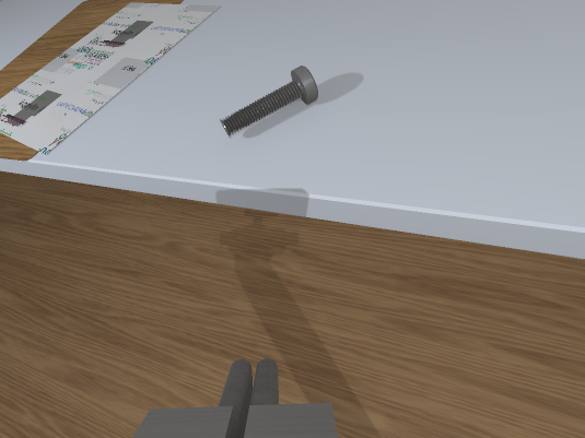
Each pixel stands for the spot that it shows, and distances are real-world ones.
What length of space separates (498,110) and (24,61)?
0.673 metres

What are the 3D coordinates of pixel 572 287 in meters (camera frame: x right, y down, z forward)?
(0.741, 0.184, 0.982)

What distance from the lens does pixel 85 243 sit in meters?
1.636

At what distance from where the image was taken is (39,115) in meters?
0.474

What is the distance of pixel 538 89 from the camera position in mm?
273

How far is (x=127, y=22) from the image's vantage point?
58.7 centimetres

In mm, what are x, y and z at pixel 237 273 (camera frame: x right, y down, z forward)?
(-188, 192, 1314)

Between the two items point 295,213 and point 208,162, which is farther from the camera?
point 208,162

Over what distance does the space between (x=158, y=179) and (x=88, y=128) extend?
14.8cm

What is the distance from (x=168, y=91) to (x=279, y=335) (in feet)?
2.841

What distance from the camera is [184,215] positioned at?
1570 mm

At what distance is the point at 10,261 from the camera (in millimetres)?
1700

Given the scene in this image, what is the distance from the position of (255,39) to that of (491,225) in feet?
1.115

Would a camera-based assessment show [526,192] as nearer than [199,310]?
Yes

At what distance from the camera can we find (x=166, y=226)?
155.9cm

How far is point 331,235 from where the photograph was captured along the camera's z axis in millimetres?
1303

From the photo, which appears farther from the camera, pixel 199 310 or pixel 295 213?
pixel 199 310

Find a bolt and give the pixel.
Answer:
[275, 101]
